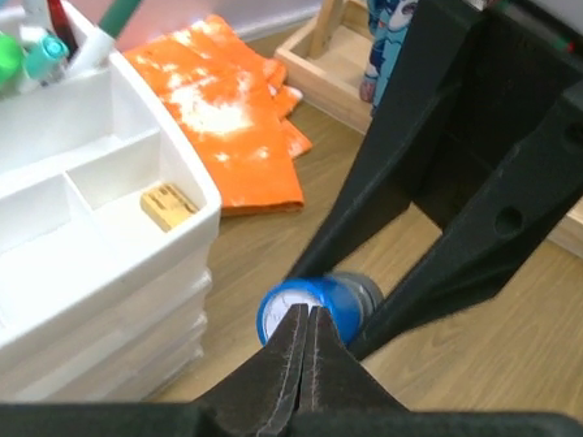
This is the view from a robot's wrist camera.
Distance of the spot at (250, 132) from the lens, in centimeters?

65.0 centimeters.

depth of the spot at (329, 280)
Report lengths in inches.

7.4 inches.

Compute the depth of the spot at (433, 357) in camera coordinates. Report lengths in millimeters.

543 millimeters.

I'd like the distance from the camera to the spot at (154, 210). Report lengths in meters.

0.323 meters.

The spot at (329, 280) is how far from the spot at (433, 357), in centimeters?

40.4 centimeters.

